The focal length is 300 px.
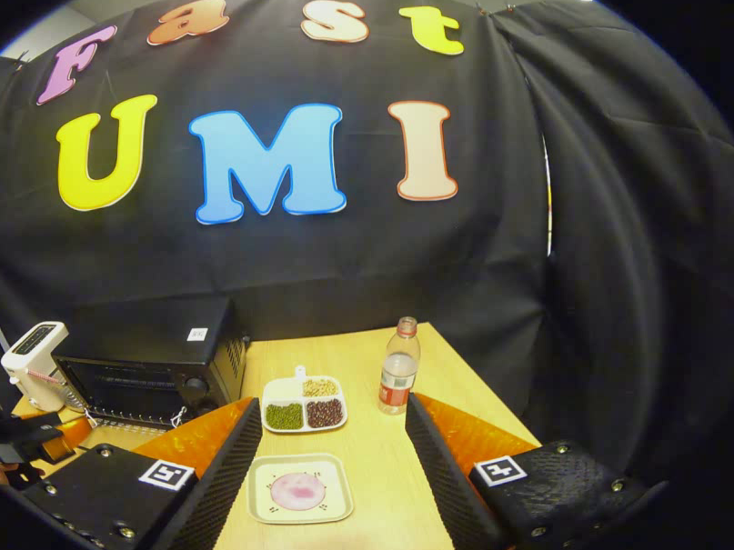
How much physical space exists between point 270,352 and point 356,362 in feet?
0.714

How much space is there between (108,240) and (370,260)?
25.84 inches

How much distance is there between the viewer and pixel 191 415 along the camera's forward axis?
36.6 centimetres

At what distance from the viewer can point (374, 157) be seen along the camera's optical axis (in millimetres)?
633

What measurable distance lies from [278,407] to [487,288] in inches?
26.83

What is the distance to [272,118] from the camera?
529mm

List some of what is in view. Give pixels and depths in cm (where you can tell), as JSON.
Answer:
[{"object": "small square tray", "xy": [301, 488], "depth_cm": 30.4}, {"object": "worktop", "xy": [383, 527]}]

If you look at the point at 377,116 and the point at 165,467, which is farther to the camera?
the point at 377,116

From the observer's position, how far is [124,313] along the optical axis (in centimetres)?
46.5

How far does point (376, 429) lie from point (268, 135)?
699 mm

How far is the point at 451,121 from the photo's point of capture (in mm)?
649

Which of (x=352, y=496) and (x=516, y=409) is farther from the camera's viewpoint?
(x=516, y=409)

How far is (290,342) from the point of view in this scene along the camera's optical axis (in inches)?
28.71

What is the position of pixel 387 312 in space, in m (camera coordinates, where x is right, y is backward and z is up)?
(0.058, -0.785, -0.115)

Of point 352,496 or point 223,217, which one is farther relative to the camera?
point 223,217

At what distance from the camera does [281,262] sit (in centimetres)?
65.1

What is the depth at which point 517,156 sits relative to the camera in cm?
70.8

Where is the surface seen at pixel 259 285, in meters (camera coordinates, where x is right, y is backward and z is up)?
(-0.253, -0.654, -0.029)
